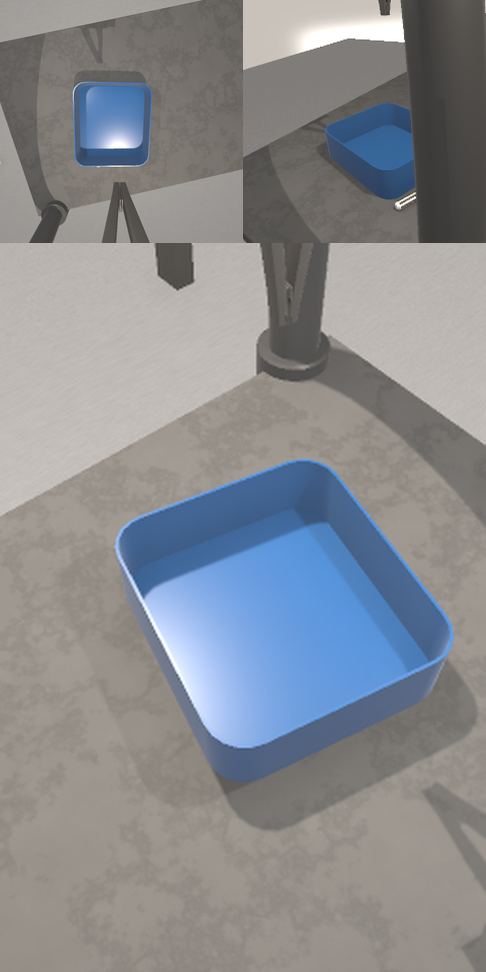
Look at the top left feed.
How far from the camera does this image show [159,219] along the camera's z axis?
1543mm

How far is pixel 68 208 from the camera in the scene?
49.1 centimetres

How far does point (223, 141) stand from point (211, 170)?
11.5 centimetres

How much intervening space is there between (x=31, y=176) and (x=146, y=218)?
1510 mm

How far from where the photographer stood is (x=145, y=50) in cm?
42.7

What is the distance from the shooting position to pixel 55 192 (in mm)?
476

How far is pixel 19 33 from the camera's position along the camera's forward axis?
1097mm

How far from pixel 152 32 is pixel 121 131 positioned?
33.6 centimetres

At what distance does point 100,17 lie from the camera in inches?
45.01

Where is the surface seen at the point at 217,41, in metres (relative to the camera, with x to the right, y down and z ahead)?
(0.313, -0.267, 0.444)

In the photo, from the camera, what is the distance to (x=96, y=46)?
0.409 meters

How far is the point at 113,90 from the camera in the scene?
1.425 feet

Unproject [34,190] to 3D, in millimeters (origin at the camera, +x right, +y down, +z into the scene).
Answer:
(-314, 248, 468)

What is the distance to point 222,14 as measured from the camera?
0.432 meters

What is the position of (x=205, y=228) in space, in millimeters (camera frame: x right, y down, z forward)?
(960, 1235, 1621)
